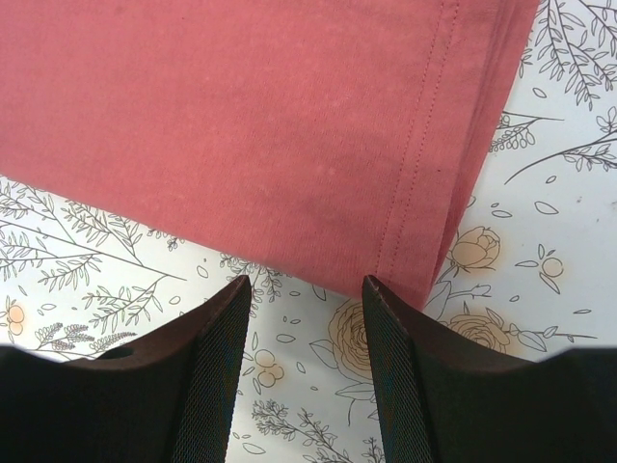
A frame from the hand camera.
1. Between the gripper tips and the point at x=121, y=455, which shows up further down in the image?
The point at x=121, y=455
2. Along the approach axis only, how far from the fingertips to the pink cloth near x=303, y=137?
Around 5.6 cm
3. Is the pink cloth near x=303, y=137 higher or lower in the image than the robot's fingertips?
Higher
